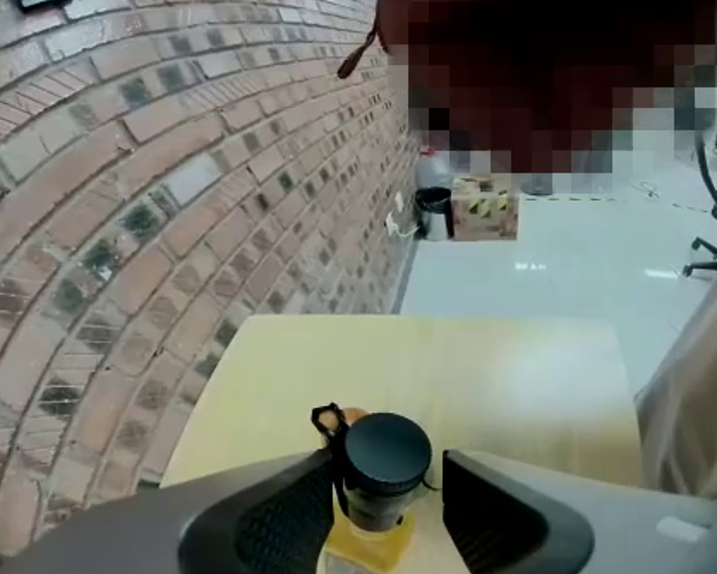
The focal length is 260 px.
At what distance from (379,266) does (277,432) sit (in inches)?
36.90

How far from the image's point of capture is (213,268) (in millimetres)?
454

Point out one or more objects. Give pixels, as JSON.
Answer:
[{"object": "bottle", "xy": [381, 473]}]

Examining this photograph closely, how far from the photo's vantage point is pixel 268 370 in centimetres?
38.5

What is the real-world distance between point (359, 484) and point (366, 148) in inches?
46.70

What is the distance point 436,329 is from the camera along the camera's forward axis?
1.091ft

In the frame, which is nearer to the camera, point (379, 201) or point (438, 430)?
point (438, 430)

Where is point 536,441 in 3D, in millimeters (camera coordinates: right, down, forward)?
(174, 148, 191)

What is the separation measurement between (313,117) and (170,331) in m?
0.698

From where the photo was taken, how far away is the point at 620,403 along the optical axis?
176 millimetres

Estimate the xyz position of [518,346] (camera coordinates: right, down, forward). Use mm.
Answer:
(193, 68, 271)

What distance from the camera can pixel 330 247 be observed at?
0.812 metres

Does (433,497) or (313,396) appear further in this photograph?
(313,396)

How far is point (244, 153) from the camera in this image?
1.698 feet

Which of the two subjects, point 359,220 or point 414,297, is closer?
point 359,220

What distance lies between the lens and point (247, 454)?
289mm

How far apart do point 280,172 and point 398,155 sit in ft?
3.519

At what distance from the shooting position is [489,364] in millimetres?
270
